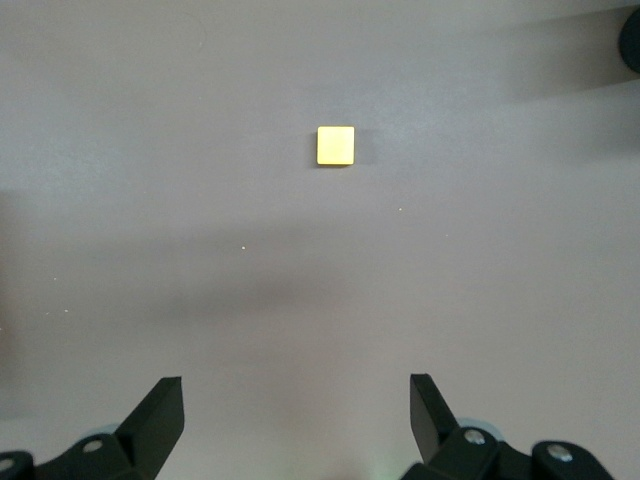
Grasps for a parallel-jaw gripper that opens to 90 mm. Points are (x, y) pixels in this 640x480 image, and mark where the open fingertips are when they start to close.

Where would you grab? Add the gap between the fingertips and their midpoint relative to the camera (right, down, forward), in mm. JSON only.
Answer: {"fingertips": [[312, 146], [359, 146]], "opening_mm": 67, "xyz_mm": [19, -136, 554]}

